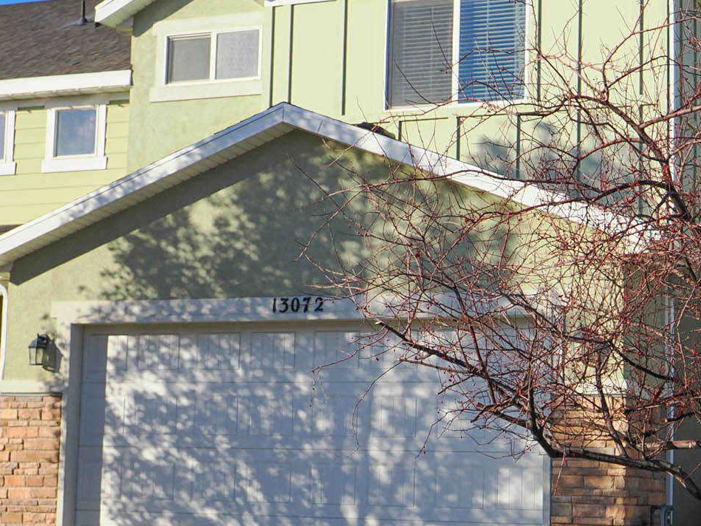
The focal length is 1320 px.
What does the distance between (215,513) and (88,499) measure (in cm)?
141

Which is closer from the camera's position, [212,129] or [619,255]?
[619,255]

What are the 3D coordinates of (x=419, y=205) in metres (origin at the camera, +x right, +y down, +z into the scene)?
(0.61, -0.50, 11.56)

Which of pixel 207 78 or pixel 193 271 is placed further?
pixel 207 78

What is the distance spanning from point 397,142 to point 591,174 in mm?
1979

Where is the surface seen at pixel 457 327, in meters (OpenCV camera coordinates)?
(0.62, 0.38, 7.63)

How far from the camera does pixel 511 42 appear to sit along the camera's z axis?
14973mm

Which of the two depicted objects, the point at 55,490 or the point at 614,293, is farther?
the point at 55,490

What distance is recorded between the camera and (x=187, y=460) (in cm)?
1310

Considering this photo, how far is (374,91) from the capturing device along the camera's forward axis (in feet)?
51.4

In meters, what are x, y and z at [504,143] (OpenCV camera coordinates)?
(1.70, -1.32, 14.52)

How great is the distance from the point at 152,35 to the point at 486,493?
338 inches

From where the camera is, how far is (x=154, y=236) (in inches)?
531

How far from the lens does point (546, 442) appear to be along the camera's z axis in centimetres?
746

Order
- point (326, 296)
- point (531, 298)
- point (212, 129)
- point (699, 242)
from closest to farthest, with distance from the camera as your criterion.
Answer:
point (699, 242) → point (531, 298) → point (326, 296) → point (212, 129)

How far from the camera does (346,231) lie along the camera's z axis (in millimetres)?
12548

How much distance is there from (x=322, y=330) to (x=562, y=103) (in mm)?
6026

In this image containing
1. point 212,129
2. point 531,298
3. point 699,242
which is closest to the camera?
point 699,242

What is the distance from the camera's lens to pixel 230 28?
56.4 ft

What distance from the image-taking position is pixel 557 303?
338 inches

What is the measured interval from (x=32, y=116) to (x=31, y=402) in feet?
19.8

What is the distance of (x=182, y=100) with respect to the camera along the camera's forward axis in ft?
56.2

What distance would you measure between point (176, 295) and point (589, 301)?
19.3 feet
